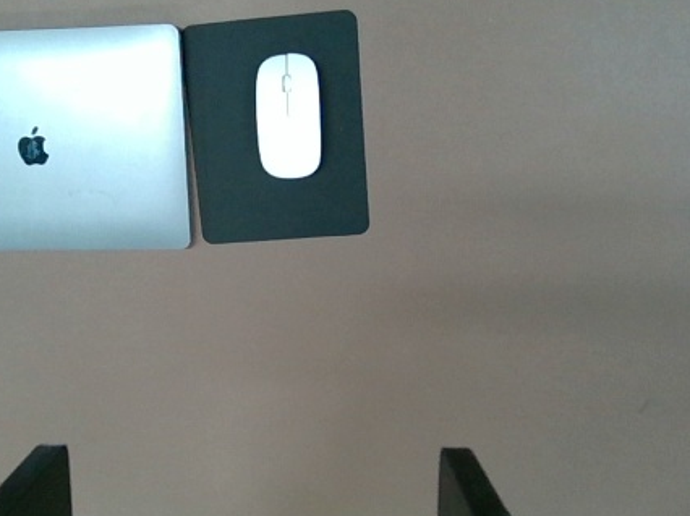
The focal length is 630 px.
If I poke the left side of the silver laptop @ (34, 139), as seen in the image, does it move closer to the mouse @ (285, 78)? Yes
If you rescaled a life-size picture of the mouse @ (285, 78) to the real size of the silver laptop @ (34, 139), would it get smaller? No
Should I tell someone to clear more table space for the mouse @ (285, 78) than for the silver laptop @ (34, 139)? No
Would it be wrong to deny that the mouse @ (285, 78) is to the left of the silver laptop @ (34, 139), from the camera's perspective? No
